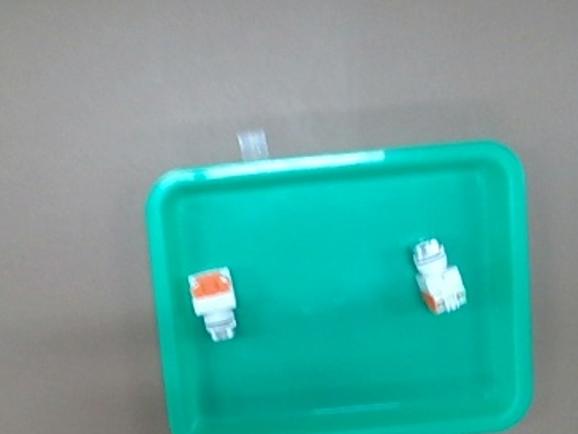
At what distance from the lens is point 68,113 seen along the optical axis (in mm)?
547

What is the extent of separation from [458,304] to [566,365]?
0.13m

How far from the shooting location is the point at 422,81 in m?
0.57

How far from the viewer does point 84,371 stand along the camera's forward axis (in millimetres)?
566

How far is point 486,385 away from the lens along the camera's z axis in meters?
0.59

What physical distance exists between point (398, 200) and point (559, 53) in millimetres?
191

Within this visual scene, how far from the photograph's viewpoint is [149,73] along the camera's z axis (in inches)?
21.69

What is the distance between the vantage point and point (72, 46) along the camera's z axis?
1.785 feet

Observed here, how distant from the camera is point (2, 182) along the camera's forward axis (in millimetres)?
546

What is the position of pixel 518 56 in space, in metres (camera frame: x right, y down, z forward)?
(0.202, -0.141, 0.577)

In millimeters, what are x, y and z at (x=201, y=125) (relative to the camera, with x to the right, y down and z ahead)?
(-79, -81, 558)

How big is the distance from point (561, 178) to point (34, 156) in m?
0.48

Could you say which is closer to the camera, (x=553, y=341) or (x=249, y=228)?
(x=249, y=228)

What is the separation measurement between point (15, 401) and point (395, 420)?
0.36 metres

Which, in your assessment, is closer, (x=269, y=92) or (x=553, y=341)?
(x=269, y=92)

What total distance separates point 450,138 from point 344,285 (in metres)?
0.16

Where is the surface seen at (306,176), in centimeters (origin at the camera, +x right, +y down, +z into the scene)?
(1.5, -3.5, 56.0)

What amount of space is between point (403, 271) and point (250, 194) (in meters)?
0.16

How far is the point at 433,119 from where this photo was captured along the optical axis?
57.4 centimetres

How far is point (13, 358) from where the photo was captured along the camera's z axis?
1.834 feet
